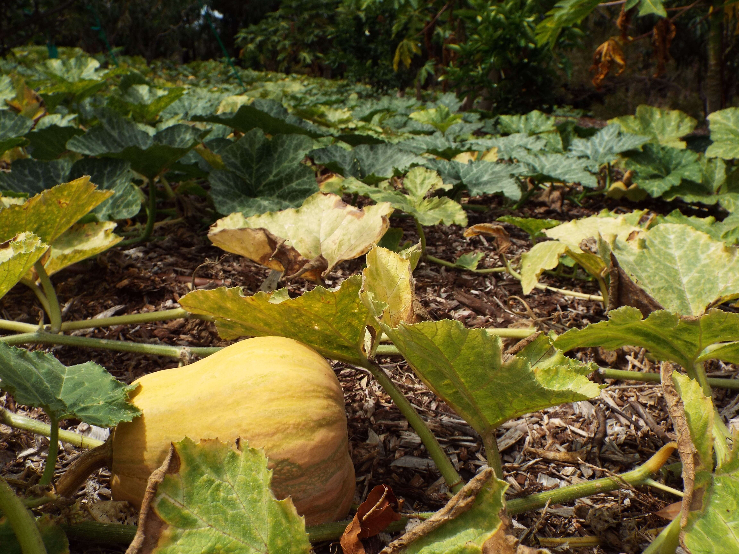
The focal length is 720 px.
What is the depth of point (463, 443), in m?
0.740
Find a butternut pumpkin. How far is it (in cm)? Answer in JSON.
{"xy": [250, 412], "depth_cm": 58.5}
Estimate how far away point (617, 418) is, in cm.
79.2
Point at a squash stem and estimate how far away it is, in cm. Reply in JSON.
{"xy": [418, 428], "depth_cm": 64.3}
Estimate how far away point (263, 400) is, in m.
0.592
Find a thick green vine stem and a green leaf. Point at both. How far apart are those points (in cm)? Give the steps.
Thick green vine stem: at (393, 526), depth ≈ 58.5 cm
Green leaf: at (485, 374), depth ≈ 56.0 cm
Gap across the image ≈ 14.7 cm
Depth gap = 58.5 - 56.0 = 2.5 cm
Total distance = √(gap across the image² + depth gap²) = √(14.7² + 2.5²) = 14.9 cm
